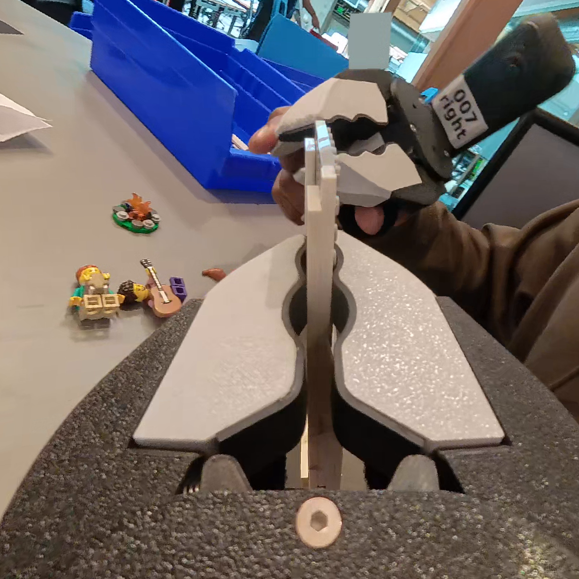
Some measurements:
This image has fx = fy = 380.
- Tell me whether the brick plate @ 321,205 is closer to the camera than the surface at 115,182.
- Yep.
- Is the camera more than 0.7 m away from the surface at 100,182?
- Nope.
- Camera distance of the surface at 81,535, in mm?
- 57 mm.
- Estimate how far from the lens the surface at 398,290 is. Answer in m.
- 0.096 m.
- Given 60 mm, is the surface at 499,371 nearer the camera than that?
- Nope.
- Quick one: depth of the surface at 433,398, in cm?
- 7.0 cm.
